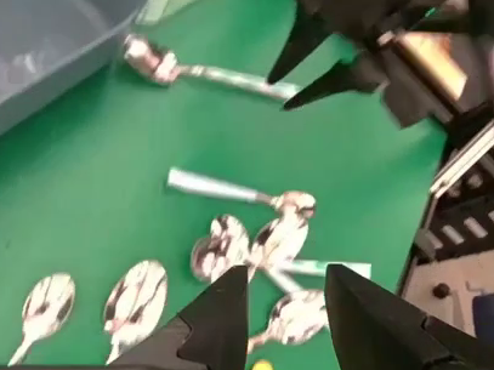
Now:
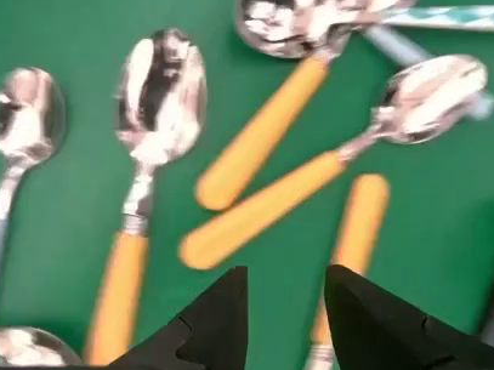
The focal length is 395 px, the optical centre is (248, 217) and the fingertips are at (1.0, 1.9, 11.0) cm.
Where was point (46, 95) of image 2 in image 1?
[67, 296]
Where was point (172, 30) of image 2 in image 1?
[155, 261]
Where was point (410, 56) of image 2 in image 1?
[292, 287]
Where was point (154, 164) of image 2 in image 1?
[122, 345]
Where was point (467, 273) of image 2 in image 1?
out of view
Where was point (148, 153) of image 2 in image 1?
[122, 337]
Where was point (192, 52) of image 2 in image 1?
[163, 280]
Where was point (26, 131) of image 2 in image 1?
[49, 314]
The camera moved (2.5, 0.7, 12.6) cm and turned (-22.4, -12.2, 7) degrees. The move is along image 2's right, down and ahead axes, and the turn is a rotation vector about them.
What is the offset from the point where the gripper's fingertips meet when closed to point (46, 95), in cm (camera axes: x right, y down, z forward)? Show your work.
Match in image 1: (67, 296)
Lens distortion: small
Corrected for the turn = (67, 296) rotated by (22.4, 12.2, -7) degrees = (164, 154)
Disparity in x = 164 - 46 = 118 px
Pixels from centre = 164 - 248 = -84 px
Depth = (focal length · move right - pixels from centre · move ahead) / disparity = (395 · 2.5 - (-84) · 12.6) / 118 = (987.5 - (-1058.4)) / 118 = 2045.9 / 118 = 17.3 cm
Right of the camera = (x - centre x) · depth / focal length = (46 - 248) · 17.3 / 395 = -8.8 cm
Down from the camera = (y - centre y) · depth / focal length = (95 - 217) · 17.3 / 395 = -5.3 cm
From the fingertips = (right, down, depth) - fingertips = (-8.8, -5.3, 17.3) - (1.0, 1.9, 11.0) = (-9.8, -7.2, 6.3) cm
If I closed now, would that point be between the fingertips? no
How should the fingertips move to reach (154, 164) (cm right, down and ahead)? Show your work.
Match in image 1: (122, 345)
Lens distortion: small
Corrected for the turn = (122, 345) rotated by (22.4, 12.2, -7) degrees = (221, 192)
Disparity in x = 221 - 154 = 67 px
Pixels from centre = 221 - 248 = -27 px
Depth = (focal length · move right - pixels from centre · move ahead) / disparity = (395 · 2.5 - (-27) · 12.6) / 67 = (987.5 - (-340.2)) / 67 = 1327.7 / 67 = 19.8 cm
Right of the camera = (x - centre x) · depth / focal length = (154 - 248) · 19.8 / 395 = -4.7 cm
Down from the camera = (y - centre y) · depth / focal length = (164 - 217) · 19.8 / 395 = -2.7 cm
From the fingertips = (right, down, depth) - fingertips = (-4.7, -2.7, 19.8) - (1.0, 1.9, 11.0) = (-5.7, -4.6, 8.8) cm
If I closed now, would that point be between the fingertips? no
